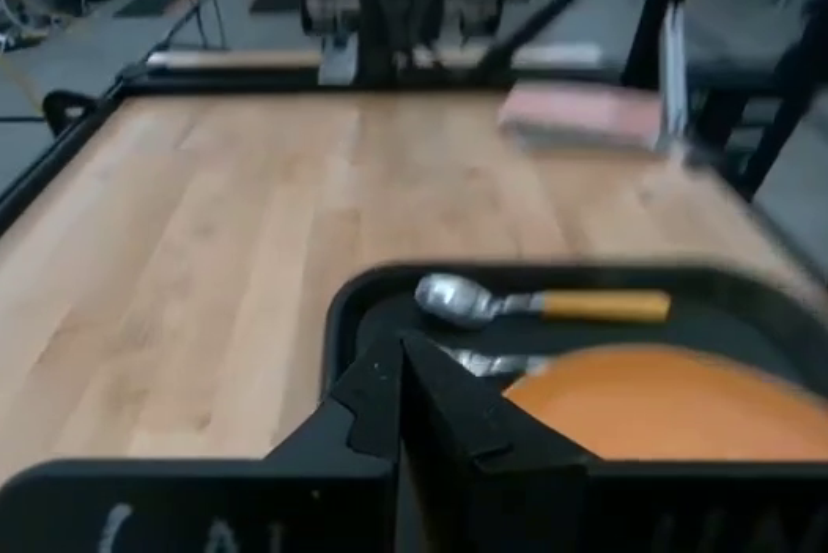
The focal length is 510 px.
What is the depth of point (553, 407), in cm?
31.4
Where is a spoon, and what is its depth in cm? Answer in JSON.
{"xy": [455, 300], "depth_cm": 37.9}
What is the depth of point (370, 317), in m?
0.394
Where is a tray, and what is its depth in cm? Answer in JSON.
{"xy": [735, 319], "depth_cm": 38.1}
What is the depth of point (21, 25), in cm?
371.9
